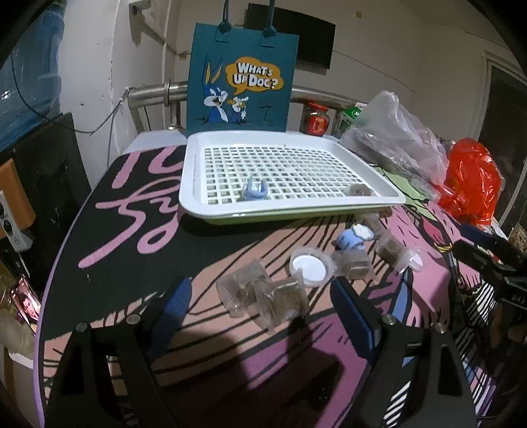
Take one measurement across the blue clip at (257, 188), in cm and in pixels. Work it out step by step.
Physical size ≈ 2.6 cm
Opposite edges: (244, 187), (267, 190)
Apparent size = √((267 − 244)² + (190 − 187)²) = 23 px
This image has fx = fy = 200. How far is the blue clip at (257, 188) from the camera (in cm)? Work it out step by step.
Depth = focal length × physical size ÷ apparent size = 200 × 2.6 ÷ 23 = 22.6 cm
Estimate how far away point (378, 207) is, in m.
0.24
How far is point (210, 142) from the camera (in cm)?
36.0
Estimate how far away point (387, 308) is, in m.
0.15
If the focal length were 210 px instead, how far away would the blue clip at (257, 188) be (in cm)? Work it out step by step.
Depth = focal length × physical size ÷ apparent size = 210 × 2.6 ÷ 23 = 23.7 cm
